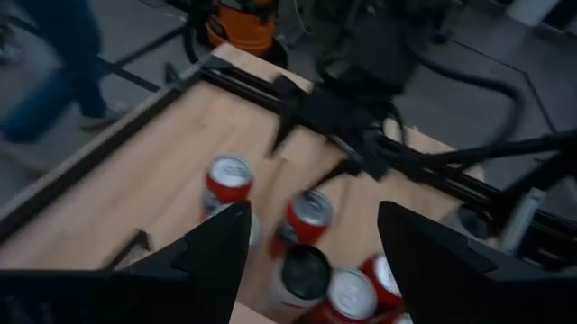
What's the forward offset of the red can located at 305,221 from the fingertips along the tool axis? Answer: About 8.4in
